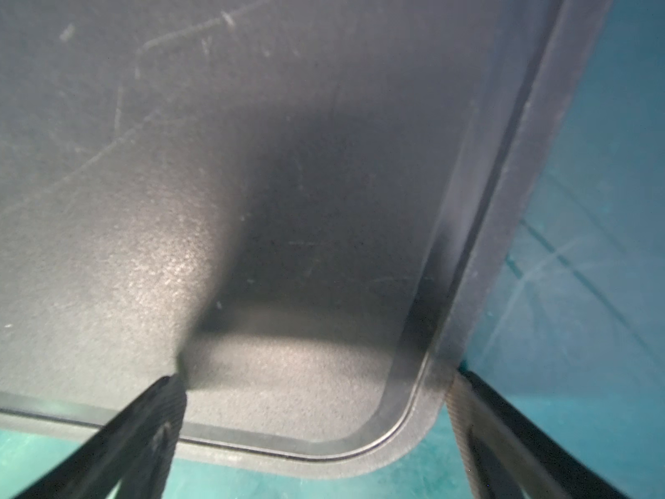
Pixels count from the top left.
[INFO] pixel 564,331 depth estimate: 9.5 cm
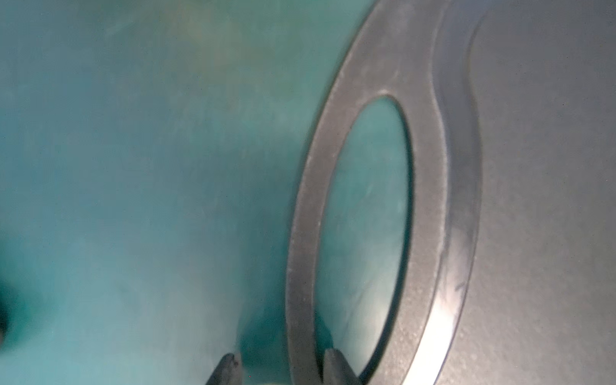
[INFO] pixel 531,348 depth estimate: 9.1 cm
